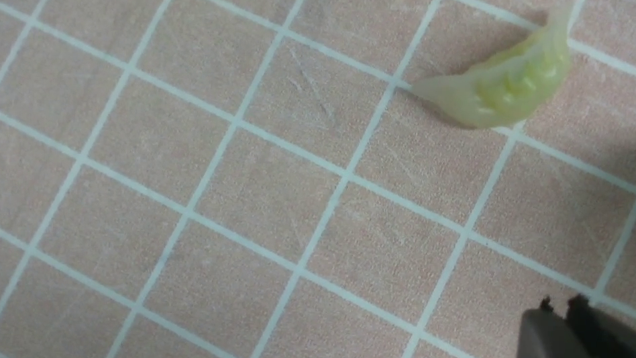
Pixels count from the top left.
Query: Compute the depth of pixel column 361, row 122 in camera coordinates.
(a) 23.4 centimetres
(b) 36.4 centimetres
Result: (a) 23.4 centimetres
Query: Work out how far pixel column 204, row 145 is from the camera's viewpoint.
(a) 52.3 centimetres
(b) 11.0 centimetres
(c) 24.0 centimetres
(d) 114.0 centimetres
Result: (c) 24.0 centimetres
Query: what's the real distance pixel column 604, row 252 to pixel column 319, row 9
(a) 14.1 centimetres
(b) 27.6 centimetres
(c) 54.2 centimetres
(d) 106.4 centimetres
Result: (a) 14.1 centimetres
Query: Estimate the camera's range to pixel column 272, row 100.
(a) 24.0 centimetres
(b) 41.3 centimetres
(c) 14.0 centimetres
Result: (a) 24.0 centimetres
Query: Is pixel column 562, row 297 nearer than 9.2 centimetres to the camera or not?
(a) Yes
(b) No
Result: (b) No
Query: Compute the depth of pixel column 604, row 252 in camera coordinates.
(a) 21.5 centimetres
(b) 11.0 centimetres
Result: (a) 21.5 centimetres
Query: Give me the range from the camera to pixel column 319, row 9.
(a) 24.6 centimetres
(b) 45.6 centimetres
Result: (a) 24.6 centimetres
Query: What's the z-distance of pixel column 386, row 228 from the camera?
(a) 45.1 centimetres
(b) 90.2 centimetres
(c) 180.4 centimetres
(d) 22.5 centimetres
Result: (d) 22.5 centimetres
